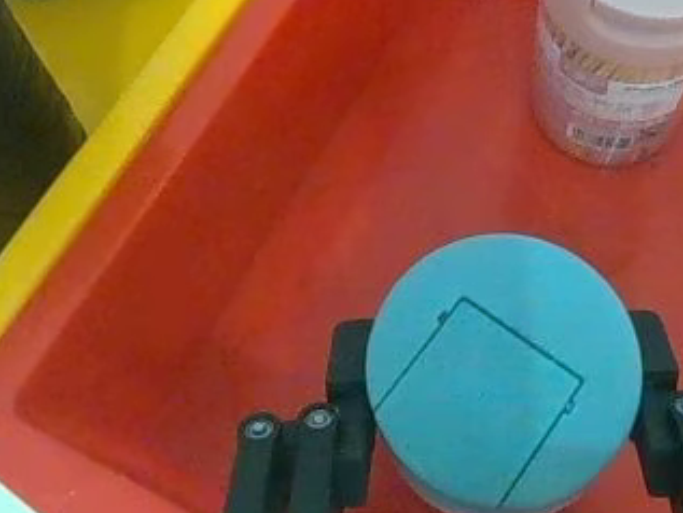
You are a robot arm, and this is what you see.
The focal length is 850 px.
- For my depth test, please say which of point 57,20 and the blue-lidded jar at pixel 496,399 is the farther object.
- Point 57,20.
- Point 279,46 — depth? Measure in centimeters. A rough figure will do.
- Around 21 cm.
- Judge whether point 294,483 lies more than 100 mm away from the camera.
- Yes.
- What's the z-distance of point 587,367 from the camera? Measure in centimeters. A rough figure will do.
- Around 15 cm.
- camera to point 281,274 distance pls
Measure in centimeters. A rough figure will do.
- Around 26 cm.
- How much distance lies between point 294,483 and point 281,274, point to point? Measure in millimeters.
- Around 125 mm.
